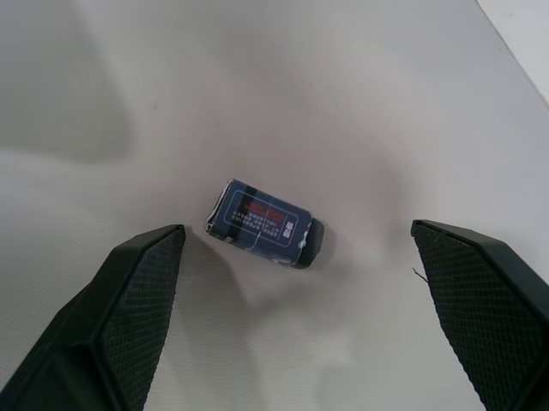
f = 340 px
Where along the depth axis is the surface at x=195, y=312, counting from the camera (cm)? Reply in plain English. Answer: The depth is 10.3 centimetres.
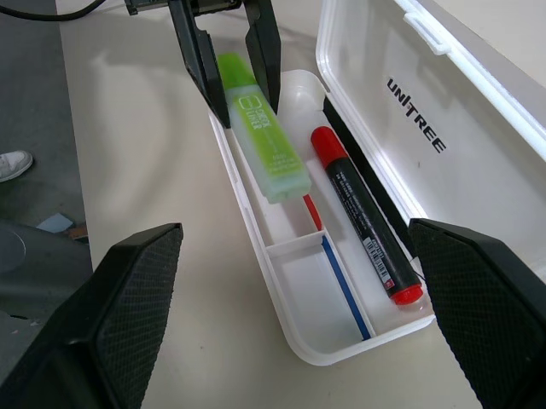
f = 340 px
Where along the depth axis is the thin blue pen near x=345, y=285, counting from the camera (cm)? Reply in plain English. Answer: The depth is 18.6 centimetres.
